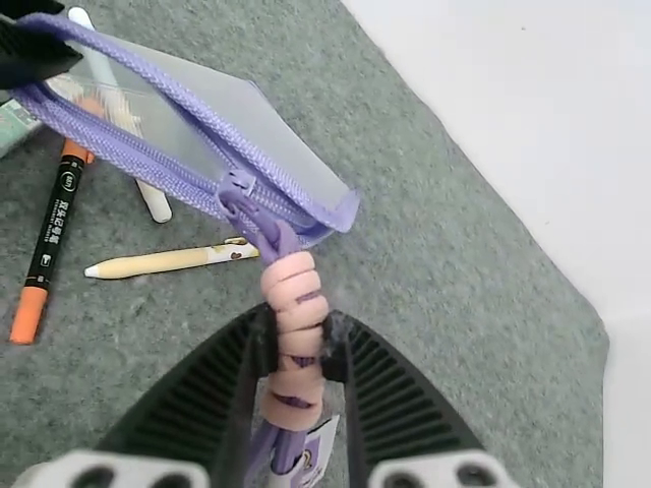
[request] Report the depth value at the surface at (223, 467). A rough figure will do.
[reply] Depth: 8 cm.
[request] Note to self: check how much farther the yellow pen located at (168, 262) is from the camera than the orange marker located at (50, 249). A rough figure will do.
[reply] Estimated 4 cm.
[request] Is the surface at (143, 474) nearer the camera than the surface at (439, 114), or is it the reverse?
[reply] Going with the surface at (143, 474).
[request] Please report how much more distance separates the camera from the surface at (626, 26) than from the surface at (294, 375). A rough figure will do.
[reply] My estimate is 29 cm.
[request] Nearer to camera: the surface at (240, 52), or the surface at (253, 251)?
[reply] The surface at (253, 251) is closest.
